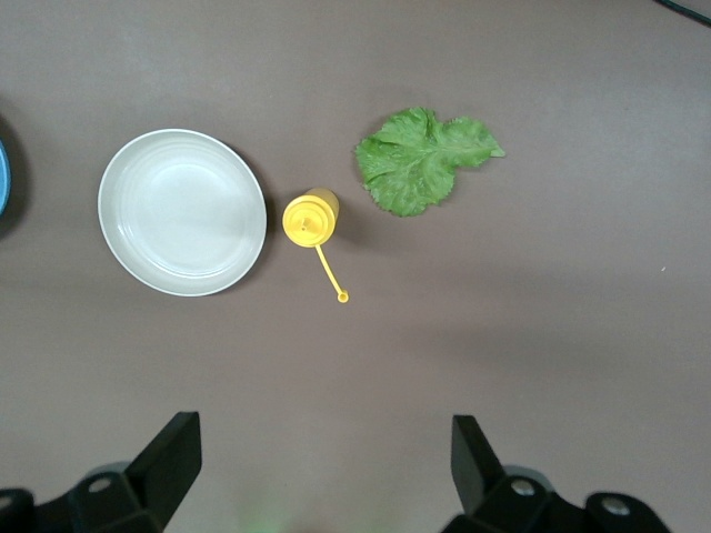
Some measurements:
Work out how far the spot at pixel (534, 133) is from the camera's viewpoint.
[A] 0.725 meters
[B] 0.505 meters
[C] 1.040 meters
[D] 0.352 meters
B

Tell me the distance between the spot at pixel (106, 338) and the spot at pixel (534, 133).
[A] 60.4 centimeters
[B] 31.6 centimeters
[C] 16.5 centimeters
A

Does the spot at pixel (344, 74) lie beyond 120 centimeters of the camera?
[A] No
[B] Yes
A

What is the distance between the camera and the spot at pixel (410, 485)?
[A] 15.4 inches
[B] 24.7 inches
B

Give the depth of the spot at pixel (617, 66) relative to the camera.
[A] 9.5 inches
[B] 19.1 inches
B

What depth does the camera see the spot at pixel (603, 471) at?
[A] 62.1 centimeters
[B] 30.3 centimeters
A

